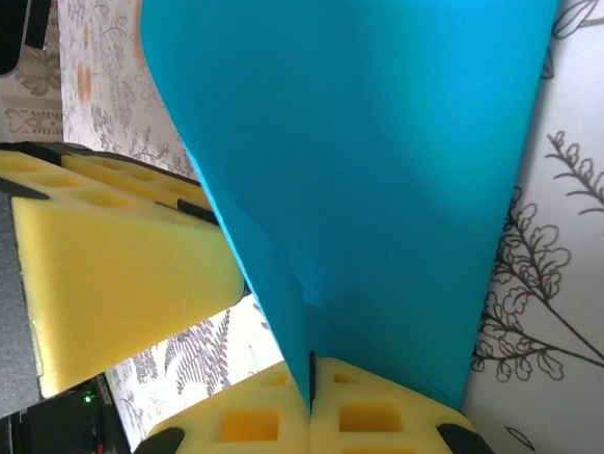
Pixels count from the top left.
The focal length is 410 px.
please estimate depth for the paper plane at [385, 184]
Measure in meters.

Somewhere near 0.077 meters.

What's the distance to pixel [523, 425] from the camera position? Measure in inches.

It's about 2.7 inches away.

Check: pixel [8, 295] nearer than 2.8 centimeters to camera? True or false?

False.

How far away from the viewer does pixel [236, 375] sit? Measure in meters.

Roughly 0.159 meters.

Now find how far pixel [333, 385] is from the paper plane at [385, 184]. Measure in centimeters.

Best guess: 3.9 centimeters.

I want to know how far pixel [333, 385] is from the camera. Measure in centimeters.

Somewhere near 7.6 centimeters.

